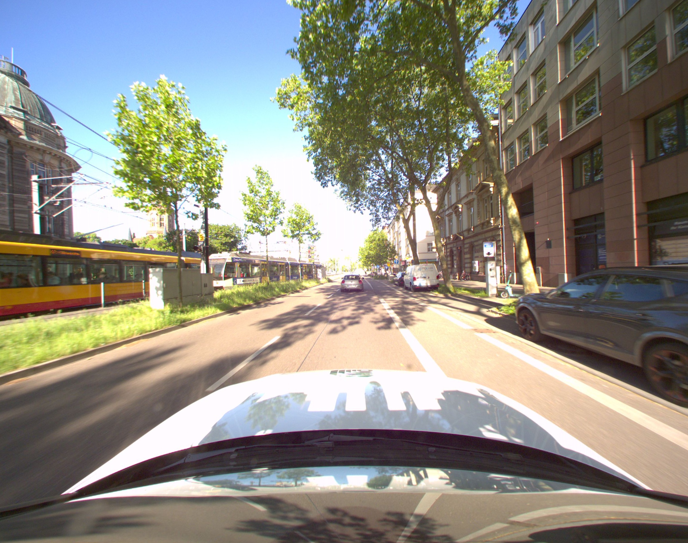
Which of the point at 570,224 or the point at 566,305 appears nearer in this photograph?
the point at 566,305

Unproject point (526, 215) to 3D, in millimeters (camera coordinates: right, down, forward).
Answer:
(13226, -3991, 18695)

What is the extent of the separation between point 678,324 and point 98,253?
19.5 metres

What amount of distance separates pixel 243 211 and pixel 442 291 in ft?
46.6

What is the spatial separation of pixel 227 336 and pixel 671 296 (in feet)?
24.8

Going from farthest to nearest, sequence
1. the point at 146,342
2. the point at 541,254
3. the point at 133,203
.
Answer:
the point at 541,254, the point at 133,203, the point at 146,342

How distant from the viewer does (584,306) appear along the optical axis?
399cm

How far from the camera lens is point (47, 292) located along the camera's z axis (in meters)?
11.3

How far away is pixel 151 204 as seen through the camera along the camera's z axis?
10.0m

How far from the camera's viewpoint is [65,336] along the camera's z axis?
18.9 feet

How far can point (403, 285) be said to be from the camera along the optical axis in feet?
82.5

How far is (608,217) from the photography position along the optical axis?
39.5ft

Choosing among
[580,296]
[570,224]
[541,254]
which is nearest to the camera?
[580,296]

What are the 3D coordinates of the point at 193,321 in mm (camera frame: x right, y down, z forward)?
(-4664, 1521, 8168)

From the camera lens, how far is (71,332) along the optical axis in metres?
5.71

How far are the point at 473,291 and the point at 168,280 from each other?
1514 centimetres

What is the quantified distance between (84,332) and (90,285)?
396 inches

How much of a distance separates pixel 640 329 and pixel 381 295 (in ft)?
44.3

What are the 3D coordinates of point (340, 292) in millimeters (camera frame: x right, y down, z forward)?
(-240, 1538, 19694)

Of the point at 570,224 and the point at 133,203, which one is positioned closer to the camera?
the point at 133,203

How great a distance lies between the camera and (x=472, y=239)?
27.7 metres

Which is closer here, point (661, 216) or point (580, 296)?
point (580, 296)

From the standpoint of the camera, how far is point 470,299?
12.3m
